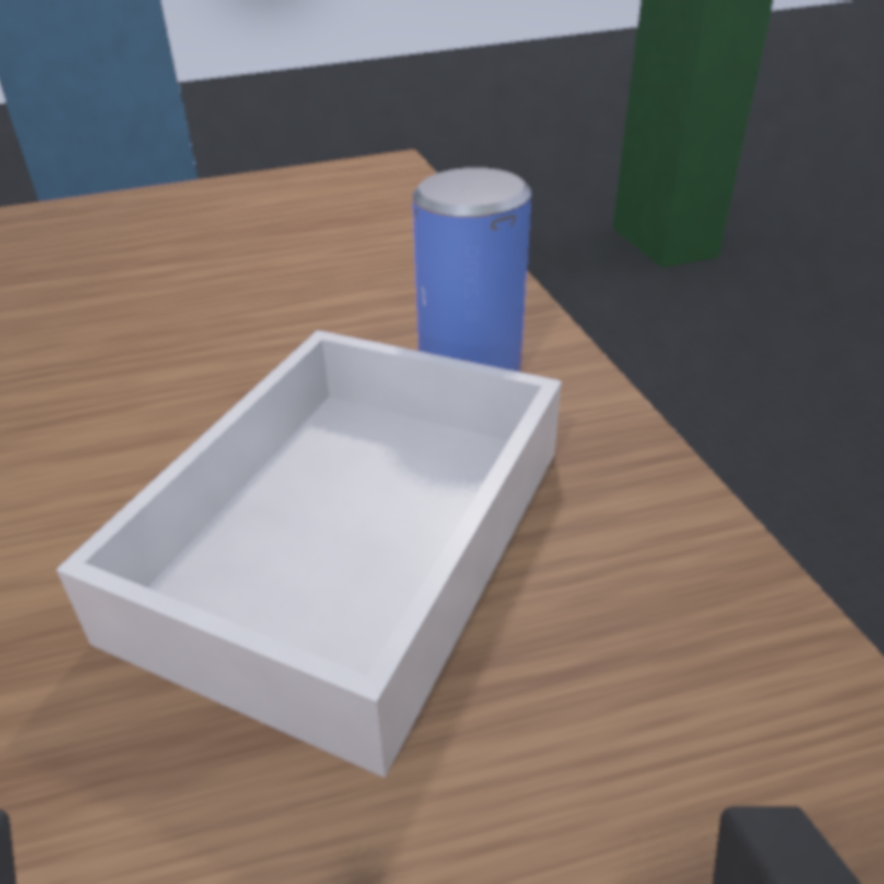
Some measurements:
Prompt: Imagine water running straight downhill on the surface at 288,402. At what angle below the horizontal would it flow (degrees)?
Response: 90

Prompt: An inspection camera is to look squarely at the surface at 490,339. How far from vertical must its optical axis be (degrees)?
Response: 90

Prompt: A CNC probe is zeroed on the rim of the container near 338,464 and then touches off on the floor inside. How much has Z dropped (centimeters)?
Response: 4.1

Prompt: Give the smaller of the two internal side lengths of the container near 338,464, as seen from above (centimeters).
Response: 13.3

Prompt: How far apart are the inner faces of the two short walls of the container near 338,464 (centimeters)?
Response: 19.5

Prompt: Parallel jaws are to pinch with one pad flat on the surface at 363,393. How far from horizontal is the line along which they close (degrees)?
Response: 0

